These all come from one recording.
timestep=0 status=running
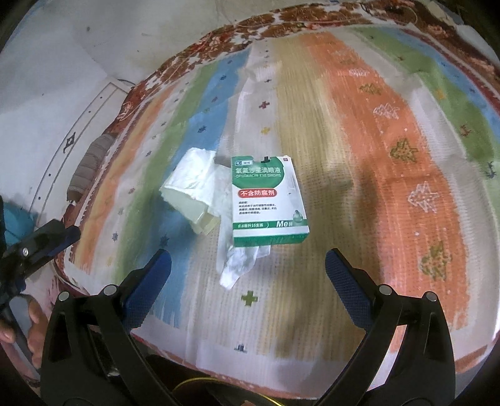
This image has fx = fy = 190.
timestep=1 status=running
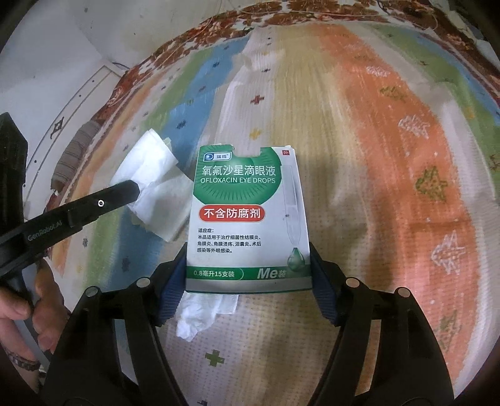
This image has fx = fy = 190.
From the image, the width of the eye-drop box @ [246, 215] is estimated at three inches.
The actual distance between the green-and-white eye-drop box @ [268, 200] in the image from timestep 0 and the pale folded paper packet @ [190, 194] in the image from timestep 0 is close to three inches.
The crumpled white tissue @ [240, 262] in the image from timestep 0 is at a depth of seven inches.
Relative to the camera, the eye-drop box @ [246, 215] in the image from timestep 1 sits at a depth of four inches.
